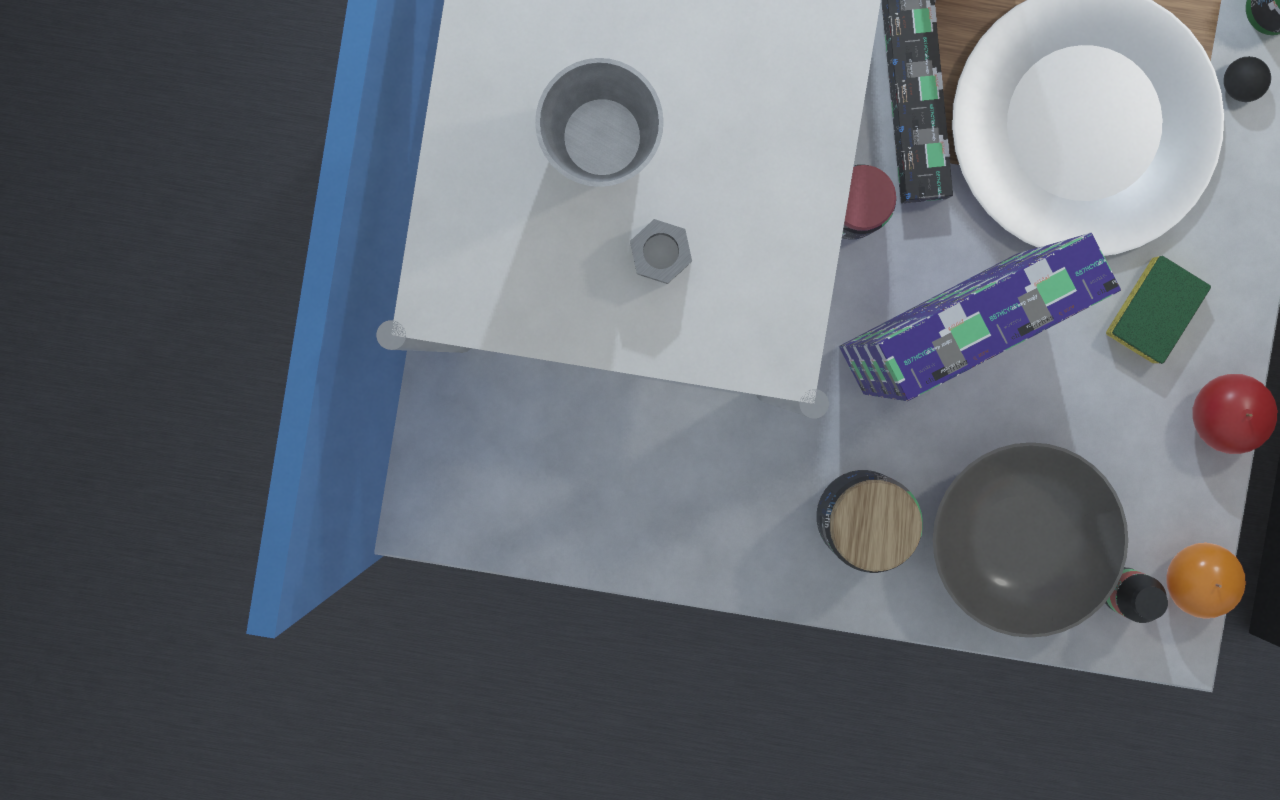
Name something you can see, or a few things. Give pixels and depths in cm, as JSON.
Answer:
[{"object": "jar", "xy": [869, 521], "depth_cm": 159.3}, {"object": "cup", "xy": [599, 122], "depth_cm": 121.1}]

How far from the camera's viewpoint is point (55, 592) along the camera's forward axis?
245.4 centimetres

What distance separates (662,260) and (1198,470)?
0.728 m

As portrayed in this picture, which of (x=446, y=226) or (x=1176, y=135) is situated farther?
(x=1176, y=135)

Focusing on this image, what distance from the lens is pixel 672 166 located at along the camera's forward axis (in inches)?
47.86

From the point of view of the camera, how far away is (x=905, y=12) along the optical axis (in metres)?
1.652

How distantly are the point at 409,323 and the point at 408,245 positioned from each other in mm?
54

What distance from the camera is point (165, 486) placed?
2450 millimetres

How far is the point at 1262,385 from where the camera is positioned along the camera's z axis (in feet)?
5.394

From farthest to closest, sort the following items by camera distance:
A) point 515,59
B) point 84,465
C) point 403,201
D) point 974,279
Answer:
point 84,465 → point 974,279 → point 403,201 → point 515,59

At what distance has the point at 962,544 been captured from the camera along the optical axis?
1.690m

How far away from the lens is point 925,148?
1.655 metres

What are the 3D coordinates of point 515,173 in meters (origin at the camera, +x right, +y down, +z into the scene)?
(-0.086, -0.156, 1.216)

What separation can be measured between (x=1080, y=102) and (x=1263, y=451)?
949 mm

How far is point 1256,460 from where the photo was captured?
2.447 metres

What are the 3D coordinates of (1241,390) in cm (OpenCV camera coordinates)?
(55.6, -0.9, 163.2)

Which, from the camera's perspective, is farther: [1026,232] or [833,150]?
[1026,232]

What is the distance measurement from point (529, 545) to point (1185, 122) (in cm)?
74.5
